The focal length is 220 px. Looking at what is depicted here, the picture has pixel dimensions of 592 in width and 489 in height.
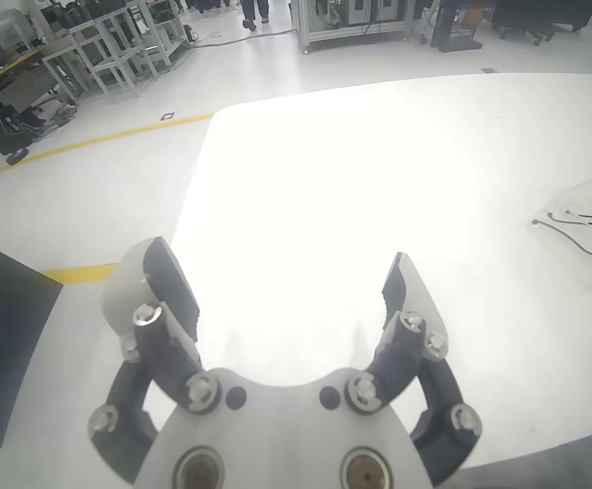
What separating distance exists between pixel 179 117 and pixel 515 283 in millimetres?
2563

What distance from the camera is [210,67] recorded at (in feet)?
8.982

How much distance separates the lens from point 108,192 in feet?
5.207

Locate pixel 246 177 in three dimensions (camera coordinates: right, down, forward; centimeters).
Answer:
(-6.2, -10.3, 33.9)

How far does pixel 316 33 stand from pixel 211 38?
2305 millimetres

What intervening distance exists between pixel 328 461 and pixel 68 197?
239.1cm

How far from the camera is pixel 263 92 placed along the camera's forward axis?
2.090 m

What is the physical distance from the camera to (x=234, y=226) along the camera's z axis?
11.31 inches

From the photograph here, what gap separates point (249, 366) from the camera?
0.632ft

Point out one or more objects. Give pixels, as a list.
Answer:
- zip ties (563, 227)

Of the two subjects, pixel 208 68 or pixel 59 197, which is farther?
pixel 208 68

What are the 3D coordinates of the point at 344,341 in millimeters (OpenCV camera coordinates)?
(51, 85, 194)

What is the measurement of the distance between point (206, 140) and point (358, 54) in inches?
110.56

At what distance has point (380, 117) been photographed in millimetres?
383

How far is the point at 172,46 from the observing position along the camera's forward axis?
3.091 m

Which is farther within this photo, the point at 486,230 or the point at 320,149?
the point at 320,149

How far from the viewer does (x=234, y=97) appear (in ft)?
6.969

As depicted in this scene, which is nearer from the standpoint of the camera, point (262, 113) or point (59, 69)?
point (262, 113)
